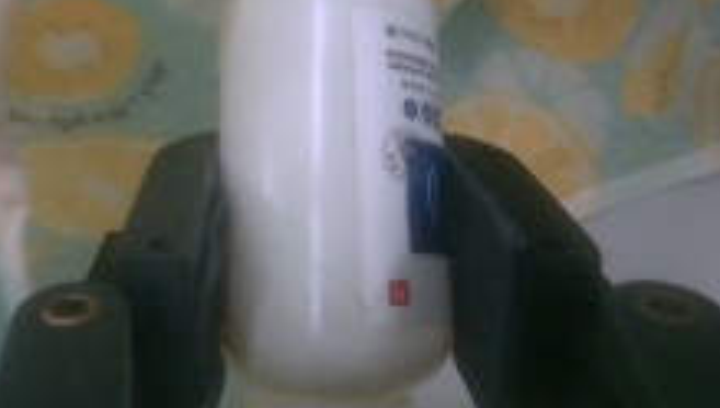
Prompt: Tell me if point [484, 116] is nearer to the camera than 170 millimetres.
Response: no

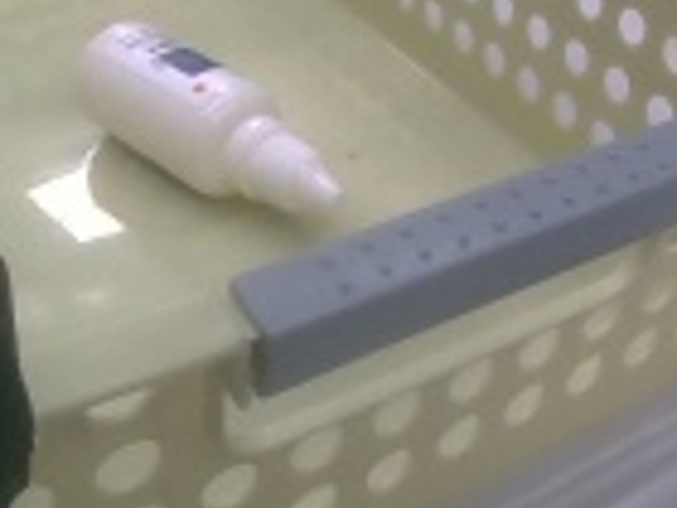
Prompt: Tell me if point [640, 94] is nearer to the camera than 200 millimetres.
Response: no

